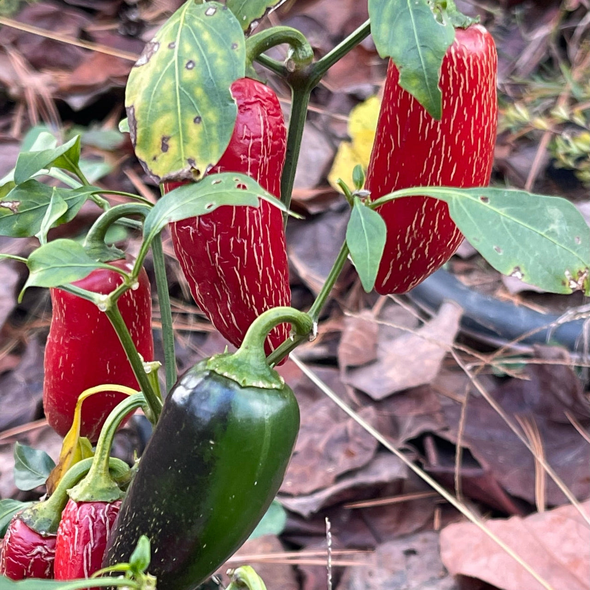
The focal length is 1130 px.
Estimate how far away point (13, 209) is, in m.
0.316
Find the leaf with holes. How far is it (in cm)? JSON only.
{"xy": [204, 199], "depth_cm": 25.9}
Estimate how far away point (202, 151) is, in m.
0.263
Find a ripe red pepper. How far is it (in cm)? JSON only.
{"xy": [241, 233], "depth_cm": 29.1}
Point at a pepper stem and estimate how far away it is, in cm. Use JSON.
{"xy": [101, 457], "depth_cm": 30.8}
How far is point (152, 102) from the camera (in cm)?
26.3
